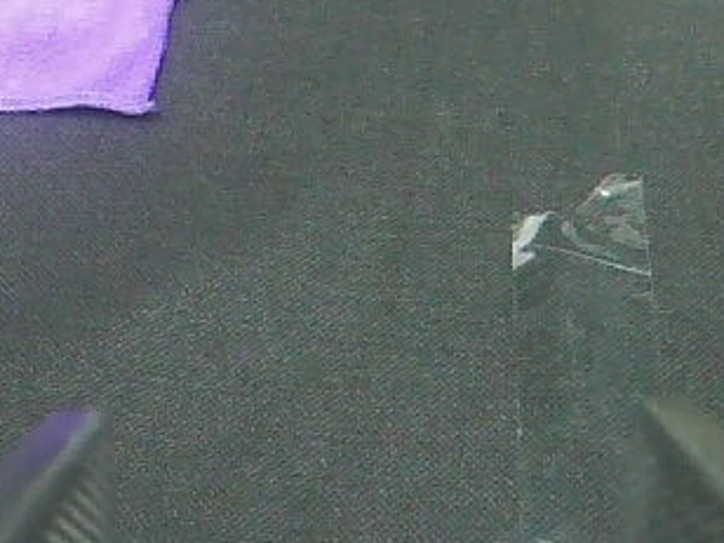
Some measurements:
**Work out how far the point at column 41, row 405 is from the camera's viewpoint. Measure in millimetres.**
roughly 358 millimetres

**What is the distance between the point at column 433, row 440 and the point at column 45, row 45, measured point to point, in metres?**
roughly 0.20 metres

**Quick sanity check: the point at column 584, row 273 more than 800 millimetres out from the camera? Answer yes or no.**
no

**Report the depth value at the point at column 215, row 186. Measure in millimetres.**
roughly 398 millimetres

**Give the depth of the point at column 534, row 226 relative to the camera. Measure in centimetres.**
roughly 39 centimetres

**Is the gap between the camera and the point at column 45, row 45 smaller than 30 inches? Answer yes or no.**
yes

